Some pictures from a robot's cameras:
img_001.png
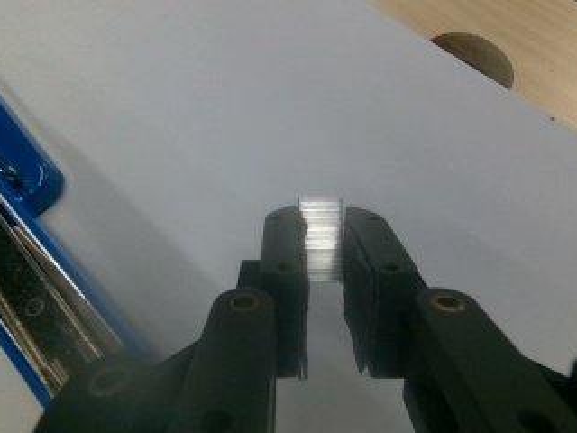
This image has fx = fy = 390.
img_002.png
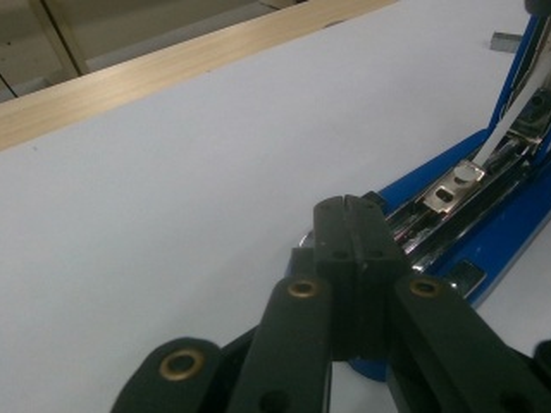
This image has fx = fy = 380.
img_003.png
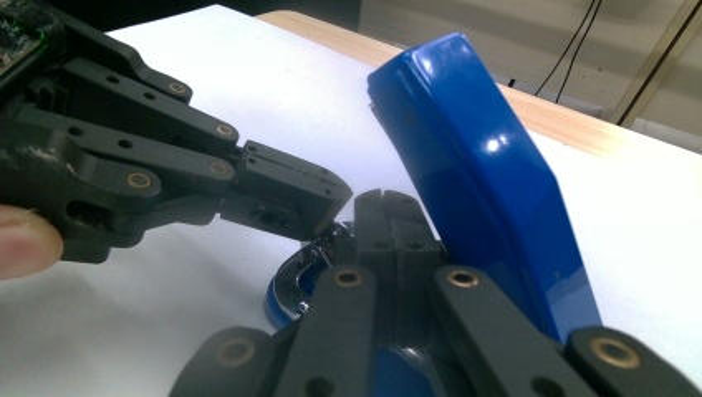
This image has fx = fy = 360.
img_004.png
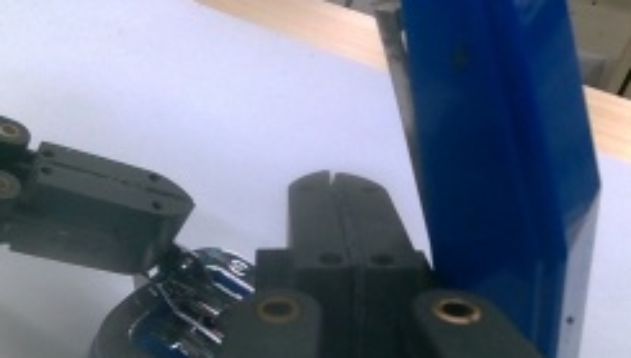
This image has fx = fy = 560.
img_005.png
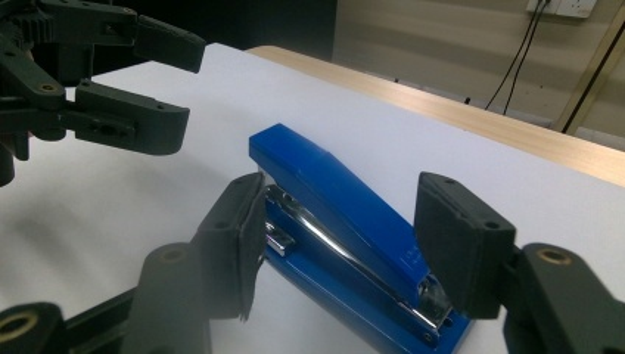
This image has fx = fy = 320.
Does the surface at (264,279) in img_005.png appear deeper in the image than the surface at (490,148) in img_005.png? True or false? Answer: false
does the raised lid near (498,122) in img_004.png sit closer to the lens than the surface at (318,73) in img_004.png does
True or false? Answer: true
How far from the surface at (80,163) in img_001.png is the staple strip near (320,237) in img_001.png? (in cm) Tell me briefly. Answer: It comes to 11.7 centimetres.
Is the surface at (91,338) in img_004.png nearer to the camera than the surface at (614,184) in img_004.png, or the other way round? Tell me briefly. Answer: That's the surface at (91,338) in img_004.png.
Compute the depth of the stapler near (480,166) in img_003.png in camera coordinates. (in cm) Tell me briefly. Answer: Approximately 6.8 centimetres.
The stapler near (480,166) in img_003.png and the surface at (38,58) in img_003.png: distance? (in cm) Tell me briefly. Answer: Around 11.1 centimetres, point to point.
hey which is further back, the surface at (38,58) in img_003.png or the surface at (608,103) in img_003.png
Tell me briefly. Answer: It's the surface at (608,103) in img_003.png.
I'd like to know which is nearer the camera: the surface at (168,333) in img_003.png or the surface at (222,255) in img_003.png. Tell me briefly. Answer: The surface at (168,333) in img_003.png, it seems.
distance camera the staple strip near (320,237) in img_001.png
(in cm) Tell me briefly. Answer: Depth: 9.4 centimetres.
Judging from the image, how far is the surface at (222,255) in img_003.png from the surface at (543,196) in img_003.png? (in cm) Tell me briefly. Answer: About 13.5 centimetres.
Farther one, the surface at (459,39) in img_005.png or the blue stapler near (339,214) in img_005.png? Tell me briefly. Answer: Farther: the surface at (459,39) in img_005.png
